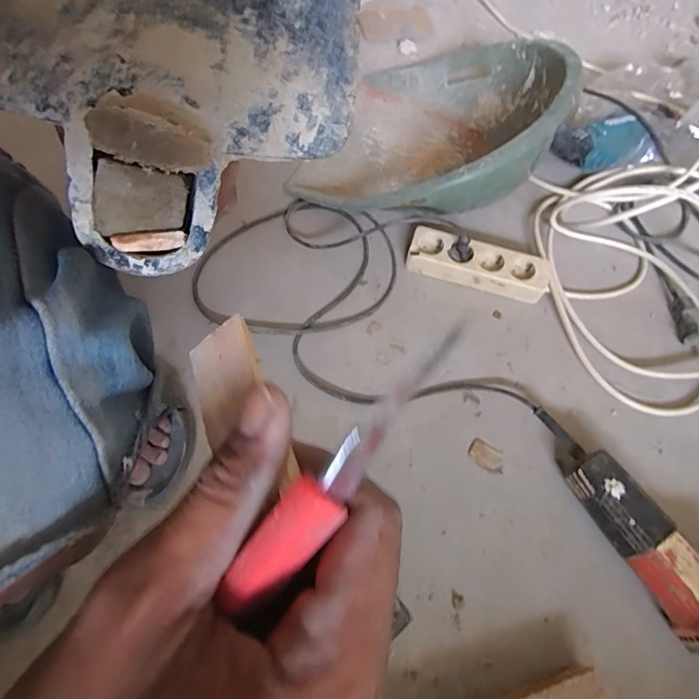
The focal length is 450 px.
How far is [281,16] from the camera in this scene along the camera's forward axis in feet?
0.613

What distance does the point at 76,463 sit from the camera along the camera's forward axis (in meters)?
0.141

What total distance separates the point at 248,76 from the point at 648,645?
0.592 meters

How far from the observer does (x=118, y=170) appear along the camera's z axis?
17.3 cm

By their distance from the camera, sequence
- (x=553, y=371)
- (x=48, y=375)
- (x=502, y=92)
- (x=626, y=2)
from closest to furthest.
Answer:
1. (x=48, y=375)
2. (x=553, y=371)
3. (x=502, y=92)
4. (x=626, y=2)

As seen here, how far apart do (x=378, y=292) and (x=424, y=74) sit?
1.665 ft

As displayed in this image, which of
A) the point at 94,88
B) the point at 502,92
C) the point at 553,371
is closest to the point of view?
the point at 94,88

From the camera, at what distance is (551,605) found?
0.463 meters

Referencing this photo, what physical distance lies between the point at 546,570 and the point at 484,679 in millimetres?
125

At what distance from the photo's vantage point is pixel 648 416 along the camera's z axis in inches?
22.62

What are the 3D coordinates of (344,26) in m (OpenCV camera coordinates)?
(-0.002, -0.145, 0.200)

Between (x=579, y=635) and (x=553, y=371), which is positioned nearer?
(x=579, y=635)

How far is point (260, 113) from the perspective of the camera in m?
0.189

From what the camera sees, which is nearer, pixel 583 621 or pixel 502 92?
pixel 583 621

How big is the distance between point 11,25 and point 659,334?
75.2cm

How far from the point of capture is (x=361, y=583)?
105mm

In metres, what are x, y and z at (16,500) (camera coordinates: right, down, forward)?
(-0.094, 0.043, 0.127)

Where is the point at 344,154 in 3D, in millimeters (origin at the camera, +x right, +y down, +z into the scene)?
(-9, -342, 782)

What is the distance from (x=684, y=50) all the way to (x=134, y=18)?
1.371m

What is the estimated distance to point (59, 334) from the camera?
14.2 centimetres

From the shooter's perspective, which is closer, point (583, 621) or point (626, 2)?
point (583, 621)

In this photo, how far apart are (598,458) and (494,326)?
219 mm

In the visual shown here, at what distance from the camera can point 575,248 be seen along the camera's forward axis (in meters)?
0.714
